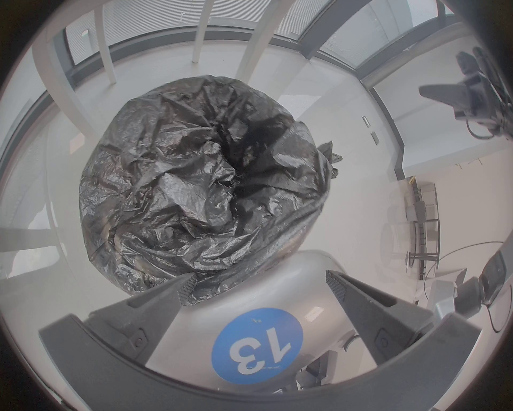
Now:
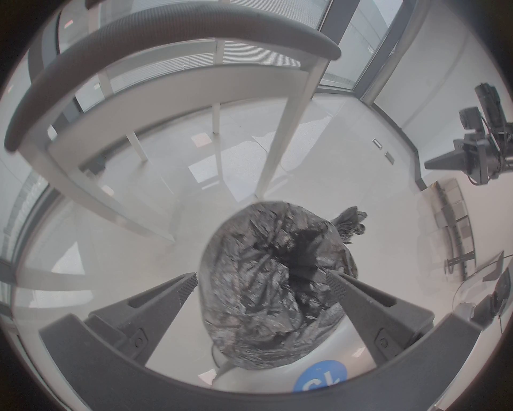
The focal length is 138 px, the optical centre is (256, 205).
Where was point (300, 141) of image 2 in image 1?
[287, 89]
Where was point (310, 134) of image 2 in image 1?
[299, 87]
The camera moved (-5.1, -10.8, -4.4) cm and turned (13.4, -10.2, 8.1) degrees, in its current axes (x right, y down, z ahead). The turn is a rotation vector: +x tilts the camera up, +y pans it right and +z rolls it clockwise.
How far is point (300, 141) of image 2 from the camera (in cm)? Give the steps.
In image 1: (287, 89)
Lens distortion: too large to triangulate
Estimated depth ~ 66.4 cm
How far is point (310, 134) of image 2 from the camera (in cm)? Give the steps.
In image 1: (299, 87)
Lens distortion: too large to triangulate
Estimated depth ~ 71.1 cm
